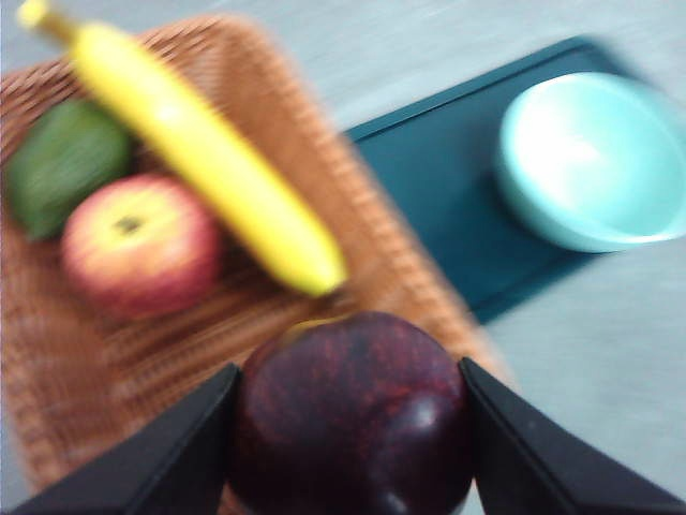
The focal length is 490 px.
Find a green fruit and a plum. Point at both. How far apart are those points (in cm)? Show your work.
Green fruit: pixel (63, 161), depth ≈ 25.2 cm
Plum: pixel (354, 424), depth ≈ 8.9 cm
Offset across the image ≈ 16.9 cm
Depth offset = 25.2 − 8.9 = 16.3 cm
Total distance = √(offset across the image² + depth offset²) = √(16.9² + 16.3²) = 23.5 cm
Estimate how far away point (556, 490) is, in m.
0.072
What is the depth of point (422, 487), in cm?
8.9
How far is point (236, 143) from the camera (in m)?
0.285
